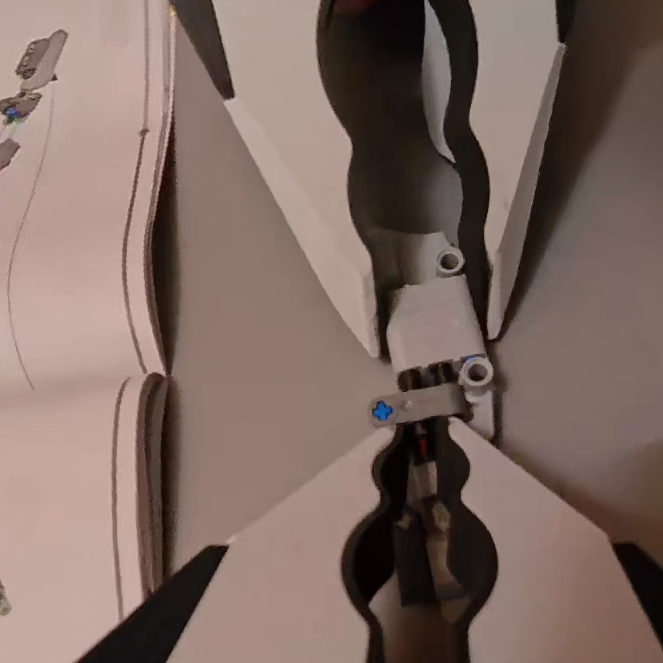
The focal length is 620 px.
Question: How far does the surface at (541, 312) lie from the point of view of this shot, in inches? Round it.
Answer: 7 inches, roughly.

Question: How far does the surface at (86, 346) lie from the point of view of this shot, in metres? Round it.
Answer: 0.19 metres.

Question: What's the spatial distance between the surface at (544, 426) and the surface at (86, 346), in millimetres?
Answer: Close to 130 millimetres.

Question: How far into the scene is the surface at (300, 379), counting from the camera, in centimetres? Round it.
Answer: Somewhere near 18 centimetres.

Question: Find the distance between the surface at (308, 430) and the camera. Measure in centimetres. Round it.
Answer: Close to 17 centimetres.

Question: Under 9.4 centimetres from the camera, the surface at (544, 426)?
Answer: nope

